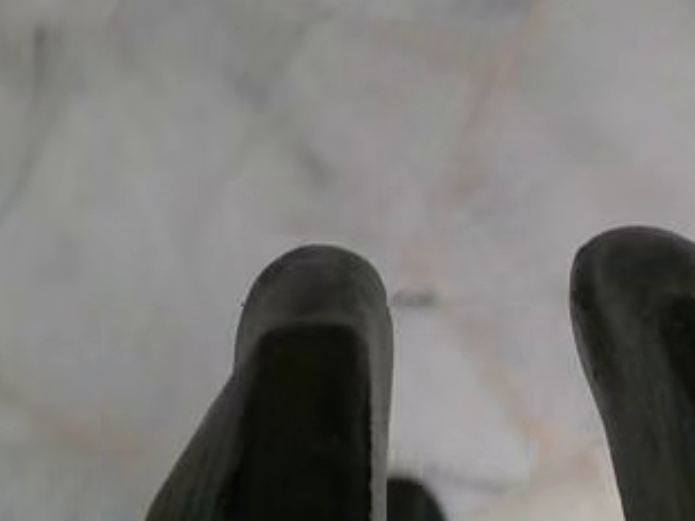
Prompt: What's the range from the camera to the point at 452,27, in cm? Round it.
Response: Close to 70cm.

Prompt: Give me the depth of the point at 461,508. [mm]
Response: 645mm or so.

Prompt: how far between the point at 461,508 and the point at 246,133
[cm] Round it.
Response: Around 33cm.

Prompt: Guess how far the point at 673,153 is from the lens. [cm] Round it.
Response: Estimated at 65cm.

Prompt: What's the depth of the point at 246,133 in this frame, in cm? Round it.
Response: It's about 72cm away.

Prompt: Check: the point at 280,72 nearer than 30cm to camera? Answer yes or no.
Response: No.

